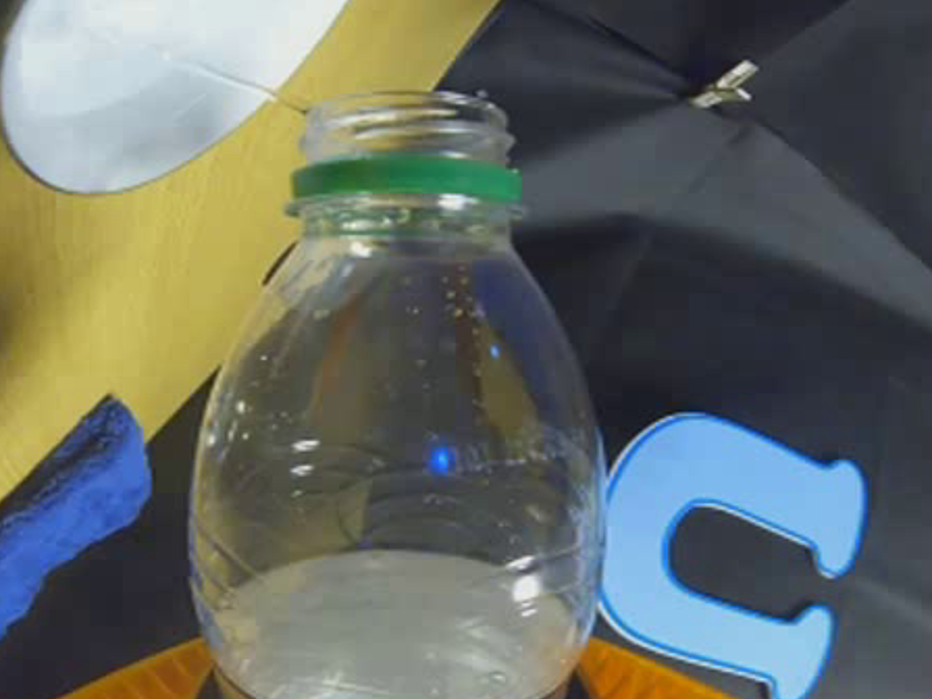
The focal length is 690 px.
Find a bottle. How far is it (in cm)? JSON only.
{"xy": [394, 525], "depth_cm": 9.1}
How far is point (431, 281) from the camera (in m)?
0.092
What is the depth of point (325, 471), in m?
0.091
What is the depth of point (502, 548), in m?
0.093
